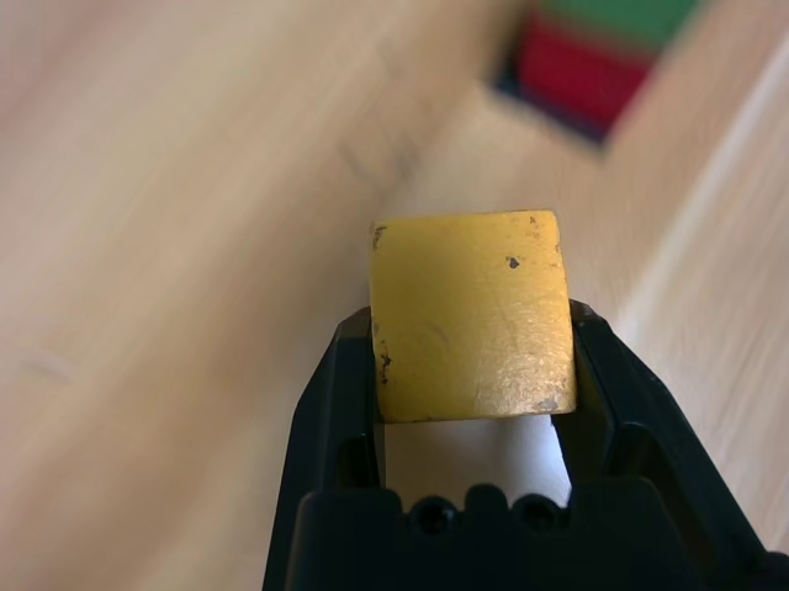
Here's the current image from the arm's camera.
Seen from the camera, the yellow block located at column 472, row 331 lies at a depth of 10.0 centimetres.
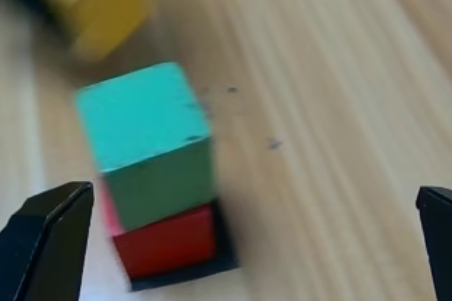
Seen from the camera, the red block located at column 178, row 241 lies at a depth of 23.7 centimetres.
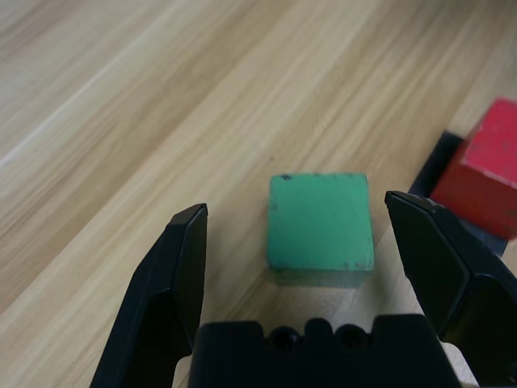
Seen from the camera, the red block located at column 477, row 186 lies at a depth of 13.6 centimetres.
